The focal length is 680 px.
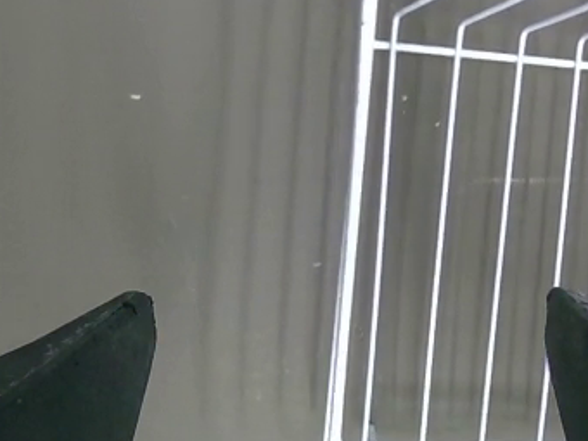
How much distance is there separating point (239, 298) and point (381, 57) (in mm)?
136

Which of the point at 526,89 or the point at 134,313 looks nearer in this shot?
the point at 134,313

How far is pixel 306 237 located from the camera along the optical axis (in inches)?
13.15

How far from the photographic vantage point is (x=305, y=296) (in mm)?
337

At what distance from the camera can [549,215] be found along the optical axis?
33.5 cm

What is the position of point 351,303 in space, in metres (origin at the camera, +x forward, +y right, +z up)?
(0.336, 0.029, -0.041)

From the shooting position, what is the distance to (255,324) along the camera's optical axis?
337 mm

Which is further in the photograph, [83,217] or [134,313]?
[83,217]

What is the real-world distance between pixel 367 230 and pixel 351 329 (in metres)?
0.050

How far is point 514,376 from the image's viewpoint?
0.342 m

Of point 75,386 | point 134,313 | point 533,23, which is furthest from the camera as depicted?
point 533,23

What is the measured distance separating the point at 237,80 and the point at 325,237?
87 millimetres

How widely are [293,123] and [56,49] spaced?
0.115 metres

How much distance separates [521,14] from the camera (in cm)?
32.6

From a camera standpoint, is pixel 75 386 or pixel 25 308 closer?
pixel 75 386

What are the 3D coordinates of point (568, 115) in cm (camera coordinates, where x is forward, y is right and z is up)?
(33.0, 13.8, 5.3)

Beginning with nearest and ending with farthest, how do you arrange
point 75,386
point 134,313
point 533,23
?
1. point 75,386
2. point 134,313
3. point 533,23

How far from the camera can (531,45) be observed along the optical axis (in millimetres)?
327

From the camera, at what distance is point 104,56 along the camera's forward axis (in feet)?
1.059

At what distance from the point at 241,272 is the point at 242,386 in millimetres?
58

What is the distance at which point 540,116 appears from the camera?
1.082 feet

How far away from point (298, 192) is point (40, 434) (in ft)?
0.785

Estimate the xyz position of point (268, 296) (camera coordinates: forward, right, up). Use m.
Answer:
(0.336, -0.012, -0.038)
